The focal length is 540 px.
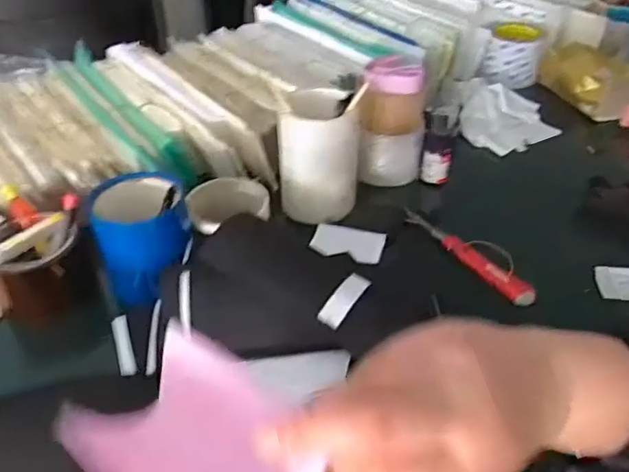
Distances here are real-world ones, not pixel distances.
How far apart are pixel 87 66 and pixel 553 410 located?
2.448 ft

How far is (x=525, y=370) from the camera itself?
0.26m

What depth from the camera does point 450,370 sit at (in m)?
0.22

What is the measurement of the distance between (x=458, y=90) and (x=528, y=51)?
0.425ft

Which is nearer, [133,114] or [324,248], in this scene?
[324,248]

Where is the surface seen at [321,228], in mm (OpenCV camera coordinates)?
(8, -8, 607)

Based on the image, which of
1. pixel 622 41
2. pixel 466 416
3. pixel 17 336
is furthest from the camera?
pixel 622 41

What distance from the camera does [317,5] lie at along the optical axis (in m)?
0.95

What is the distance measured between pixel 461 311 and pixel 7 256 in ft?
1.59

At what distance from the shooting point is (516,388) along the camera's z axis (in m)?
0.24

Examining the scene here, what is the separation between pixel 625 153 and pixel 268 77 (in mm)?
477

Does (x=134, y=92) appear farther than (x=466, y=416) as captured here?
Yes

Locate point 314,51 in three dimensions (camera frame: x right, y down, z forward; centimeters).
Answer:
(0.1, -28.8, 83.5)

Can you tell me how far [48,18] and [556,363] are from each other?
1.44 meters

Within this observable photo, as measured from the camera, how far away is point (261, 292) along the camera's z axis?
1.586ft

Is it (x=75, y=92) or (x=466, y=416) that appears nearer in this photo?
(x=466, y=416)

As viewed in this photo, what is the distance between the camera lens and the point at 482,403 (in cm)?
22.0

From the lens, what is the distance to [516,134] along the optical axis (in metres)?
0.77

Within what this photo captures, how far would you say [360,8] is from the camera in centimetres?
92.3

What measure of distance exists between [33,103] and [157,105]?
0.16 metres

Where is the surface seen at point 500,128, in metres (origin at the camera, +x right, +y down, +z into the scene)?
(0.271, -0.157, 0.781)

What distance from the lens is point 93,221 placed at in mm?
511

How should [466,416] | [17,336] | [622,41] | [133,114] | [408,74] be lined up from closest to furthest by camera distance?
[466,416] → [17,336] → [408,74] → [133,114] → [622,41]
